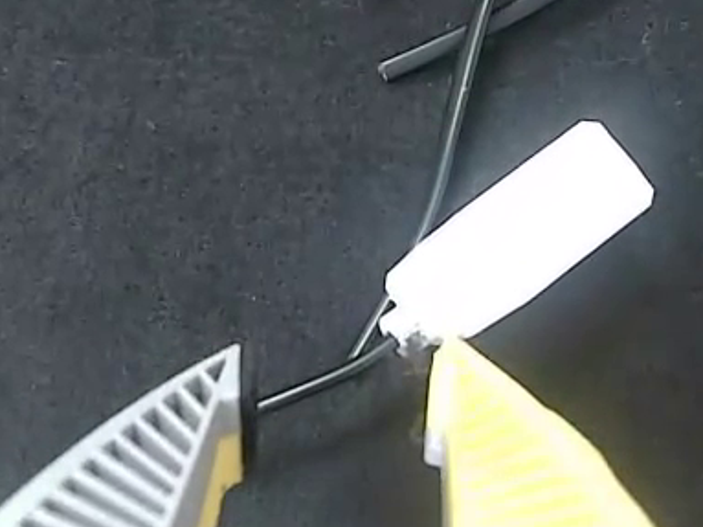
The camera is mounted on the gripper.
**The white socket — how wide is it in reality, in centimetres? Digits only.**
2

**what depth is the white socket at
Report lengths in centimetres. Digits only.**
16

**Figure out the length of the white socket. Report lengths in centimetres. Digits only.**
6

